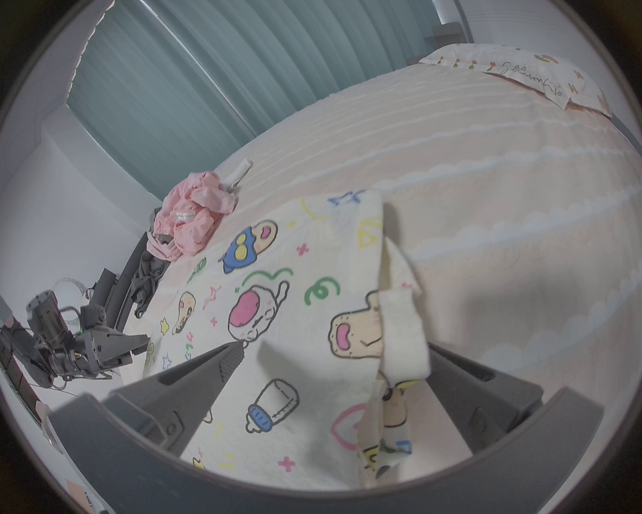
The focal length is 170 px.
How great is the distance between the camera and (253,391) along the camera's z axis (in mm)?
79

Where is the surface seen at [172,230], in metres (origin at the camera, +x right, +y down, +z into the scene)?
(-0.349, -0.063, 0.328)

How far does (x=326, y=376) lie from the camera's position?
0.248ft

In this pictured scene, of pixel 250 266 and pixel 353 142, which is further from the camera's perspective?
pixel 353 142

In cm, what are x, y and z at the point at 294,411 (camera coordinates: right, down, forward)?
(-1.4, 8.1, 7.2)

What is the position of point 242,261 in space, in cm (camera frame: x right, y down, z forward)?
(-6.1, 0.3, 12.9)

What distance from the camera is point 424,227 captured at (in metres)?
0.115

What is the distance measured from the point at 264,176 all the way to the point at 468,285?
39.8cm

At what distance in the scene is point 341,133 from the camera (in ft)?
0.951

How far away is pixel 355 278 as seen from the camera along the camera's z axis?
0.300 feet

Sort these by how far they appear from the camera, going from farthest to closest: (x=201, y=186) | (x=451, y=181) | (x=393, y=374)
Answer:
(x=201, y=186)
(x=451, y=181)
(x=393, y=374)

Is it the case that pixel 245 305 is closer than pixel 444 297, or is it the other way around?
pixel 444 297

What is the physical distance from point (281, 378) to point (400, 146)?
25.9 centimetres

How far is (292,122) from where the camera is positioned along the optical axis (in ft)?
2.200

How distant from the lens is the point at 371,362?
6.9cm

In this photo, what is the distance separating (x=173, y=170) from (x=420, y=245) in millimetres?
2295

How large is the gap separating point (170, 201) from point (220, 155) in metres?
1.410

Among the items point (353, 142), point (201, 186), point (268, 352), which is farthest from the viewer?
point (201, 186)

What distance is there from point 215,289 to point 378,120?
0.355 m

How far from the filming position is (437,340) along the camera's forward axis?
3.06 inches

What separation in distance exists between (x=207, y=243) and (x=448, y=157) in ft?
1.345

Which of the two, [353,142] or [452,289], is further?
[353,142]

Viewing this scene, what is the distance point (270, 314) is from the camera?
0.105 m
